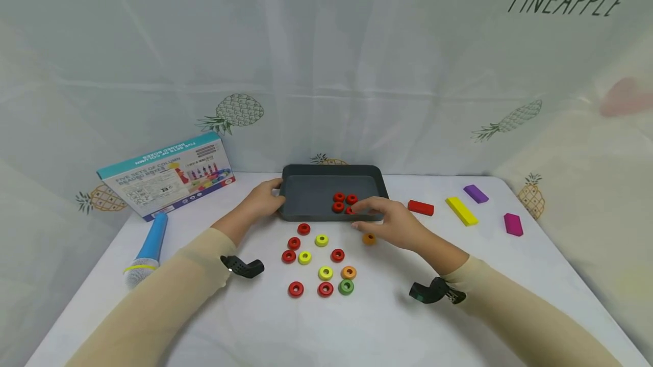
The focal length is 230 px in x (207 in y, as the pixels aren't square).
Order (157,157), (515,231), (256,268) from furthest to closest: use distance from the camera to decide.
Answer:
(515,231), (157,157), (256,268)

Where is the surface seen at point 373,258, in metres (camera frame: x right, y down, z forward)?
(0.101, 0.177, 0.498)

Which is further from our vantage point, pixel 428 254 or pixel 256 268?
pixel 256 268

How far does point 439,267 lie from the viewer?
1.210ft

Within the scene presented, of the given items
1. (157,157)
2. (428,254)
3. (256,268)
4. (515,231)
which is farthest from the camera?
(515,231)

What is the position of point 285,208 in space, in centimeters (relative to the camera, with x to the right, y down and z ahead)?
(-10.0, 6.9, 57.5)

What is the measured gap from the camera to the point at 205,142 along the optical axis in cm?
50.0

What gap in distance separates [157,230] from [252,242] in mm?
204

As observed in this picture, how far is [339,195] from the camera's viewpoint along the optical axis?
1.935 feet

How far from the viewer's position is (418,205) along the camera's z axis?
0.603 metres

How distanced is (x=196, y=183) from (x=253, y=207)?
8.08 inches

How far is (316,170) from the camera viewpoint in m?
0.665

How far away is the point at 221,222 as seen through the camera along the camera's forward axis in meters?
0.413

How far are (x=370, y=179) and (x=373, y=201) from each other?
240 millimetres

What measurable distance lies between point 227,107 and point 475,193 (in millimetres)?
661

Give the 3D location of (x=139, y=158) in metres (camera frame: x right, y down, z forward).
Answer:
(-0.361, -0.054, 0.451)

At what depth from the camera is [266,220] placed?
0.545 meters

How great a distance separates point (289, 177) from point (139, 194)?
13.23 inches

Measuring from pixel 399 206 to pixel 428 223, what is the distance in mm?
206

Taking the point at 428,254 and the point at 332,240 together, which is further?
the point at 332,240

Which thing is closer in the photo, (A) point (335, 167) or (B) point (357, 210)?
(B) point (357, 210)

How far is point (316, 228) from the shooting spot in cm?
56.1

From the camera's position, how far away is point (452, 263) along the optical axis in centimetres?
35.7
